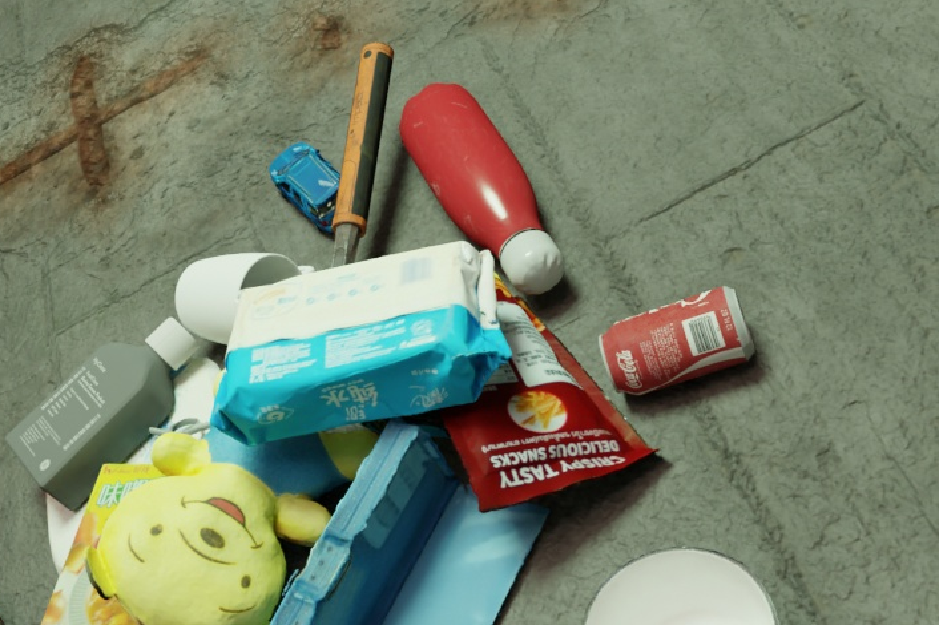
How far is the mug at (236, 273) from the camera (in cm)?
104.9
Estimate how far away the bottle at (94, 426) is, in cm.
103.2
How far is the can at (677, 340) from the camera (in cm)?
83.9
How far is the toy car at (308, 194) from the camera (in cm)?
111.0
